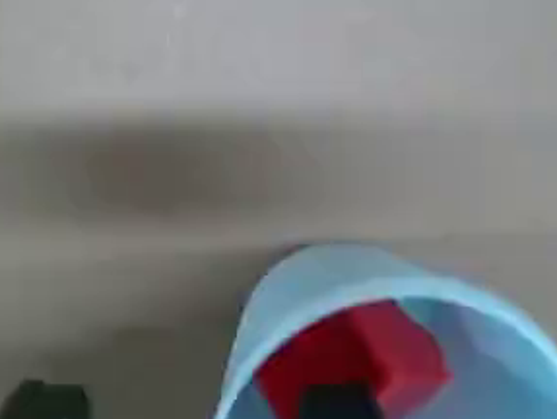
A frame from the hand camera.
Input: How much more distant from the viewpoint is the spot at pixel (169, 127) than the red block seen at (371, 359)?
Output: 39 mm
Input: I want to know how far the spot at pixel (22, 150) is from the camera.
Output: 212 mm
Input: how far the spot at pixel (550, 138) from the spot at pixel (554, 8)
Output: 38 mm
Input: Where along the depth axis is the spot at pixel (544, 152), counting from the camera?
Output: 229 mm
